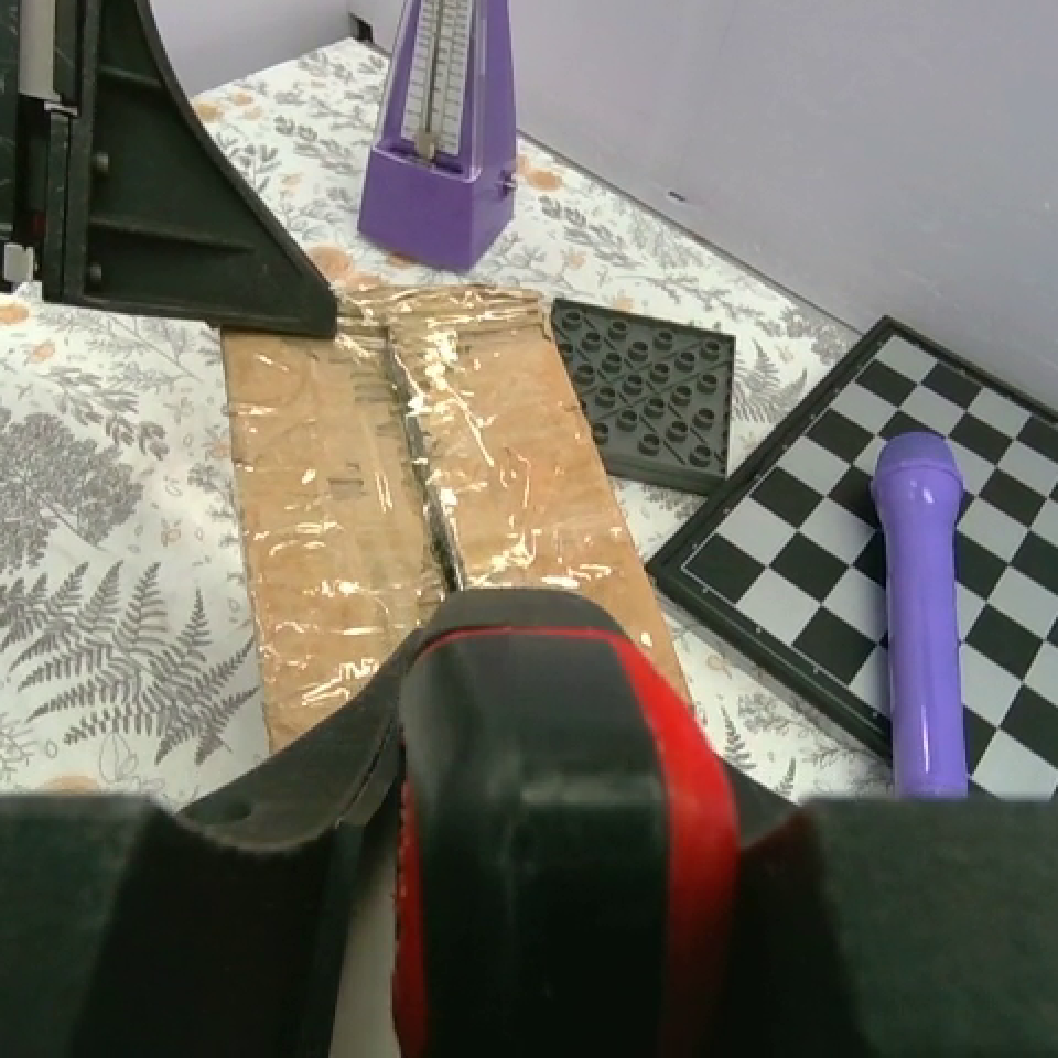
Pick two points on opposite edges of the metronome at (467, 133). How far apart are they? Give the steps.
True span ≈ 10.1 cm
Opposite edges: (381, 120), (516, 141)
Span in the image = √((516 − 381)² + (141 − 120)²) = 137 px
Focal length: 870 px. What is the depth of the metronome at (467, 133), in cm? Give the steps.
Depth = focal length × true span / span in the image = 870 × 10.1 / 137 = 64.1 cm
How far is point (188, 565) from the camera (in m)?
0.471
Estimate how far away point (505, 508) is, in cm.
24.0
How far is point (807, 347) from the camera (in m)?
0.634
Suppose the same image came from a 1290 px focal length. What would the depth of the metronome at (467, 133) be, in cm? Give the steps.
Depth = focal length × true span / span in the image = 1290 × 10.1 / 137 = 95.1 cm
